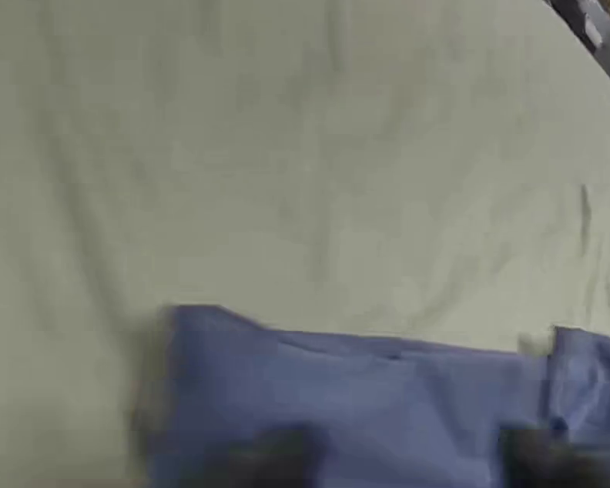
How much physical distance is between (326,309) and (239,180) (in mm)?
75

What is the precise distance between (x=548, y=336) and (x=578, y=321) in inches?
2.62

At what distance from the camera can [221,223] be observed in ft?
0.64

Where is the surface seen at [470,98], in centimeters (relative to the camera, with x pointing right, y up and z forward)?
(15.4, 14.0, 38.0)

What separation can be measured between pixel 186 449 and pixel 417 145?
0.805 ft

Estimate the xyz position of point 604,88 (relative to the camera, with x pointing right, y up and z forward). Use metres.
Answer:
(0.722, 0.394, 0.861)

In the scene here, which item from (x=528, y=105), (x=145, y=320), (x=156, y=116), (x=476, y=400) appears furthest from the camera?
(x=528, y=105)

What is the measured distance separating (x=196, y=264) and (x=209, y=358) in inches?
1.55

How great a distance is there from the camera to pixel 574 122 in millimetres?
552

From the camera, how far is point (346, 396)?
19.0 cm

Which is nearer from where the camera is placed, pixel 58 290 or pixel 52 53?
pixel 58 290

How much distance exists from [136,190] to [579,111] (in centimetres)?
68.8

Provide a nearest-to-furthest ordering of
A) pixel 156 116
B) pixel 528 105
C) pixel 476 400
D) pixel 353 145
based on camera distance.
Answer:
pixel 156 116, pixel 476 400, pixel 353 145, pixel 528 105

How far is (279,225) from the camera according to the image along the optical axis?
0.702 ft

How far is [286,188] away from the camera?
0.22m

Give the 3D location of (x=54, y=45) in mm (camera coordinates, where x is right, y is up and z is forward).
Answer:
(-121, 88, 173)

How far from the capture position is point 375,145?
276mm

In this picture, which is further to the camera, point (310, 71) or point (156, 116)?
point (310, 71)

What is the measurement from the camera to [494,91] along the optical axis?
422 mm

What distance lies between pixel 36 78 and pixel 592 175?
62.2 cm

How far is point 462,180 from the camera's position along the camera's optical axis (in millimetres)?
319

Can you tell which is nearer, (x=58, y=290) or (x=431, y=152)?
(x=58, y=290)

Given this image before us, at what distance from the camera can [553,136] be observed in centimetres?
47.3
